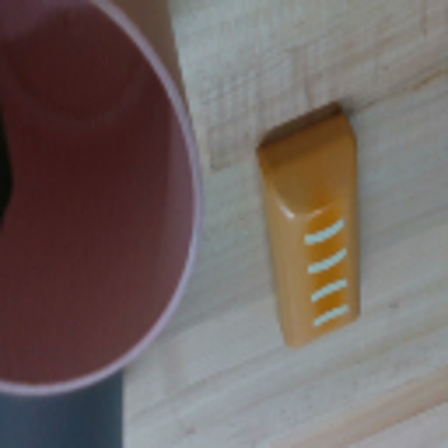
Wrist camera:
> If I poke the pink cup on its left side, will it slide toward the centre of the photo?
Yes.
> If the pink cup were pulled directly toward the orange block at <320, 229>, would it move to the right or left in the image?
Right.
